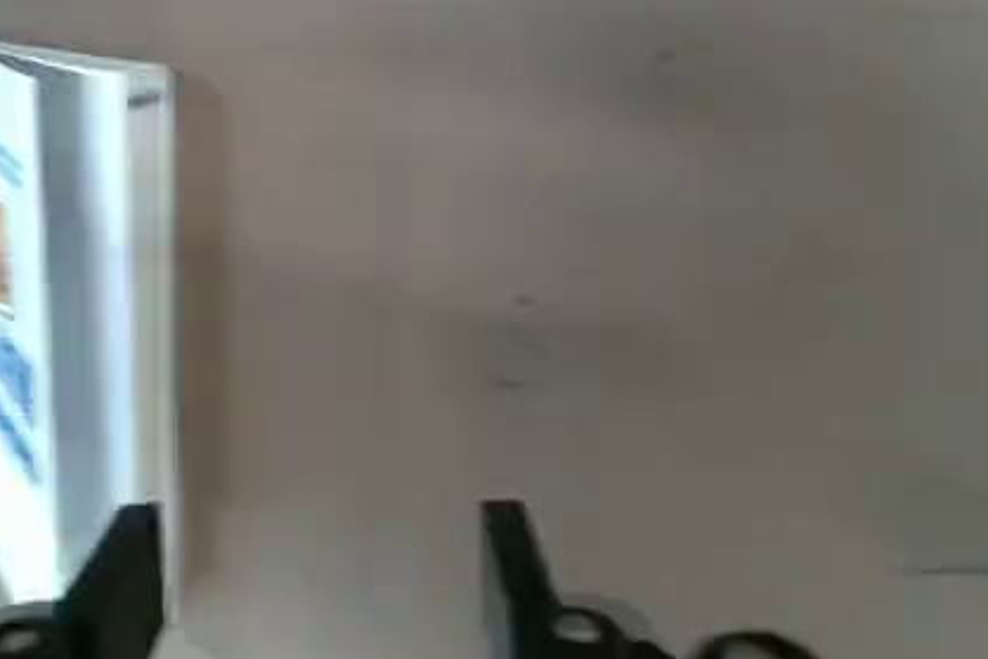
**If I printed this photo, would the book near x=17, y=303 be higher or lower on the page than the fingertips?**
Higher

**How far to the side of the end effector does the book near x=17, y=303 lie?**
Left 13.1 cm

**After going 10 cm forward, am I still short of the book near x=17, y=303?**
Yes

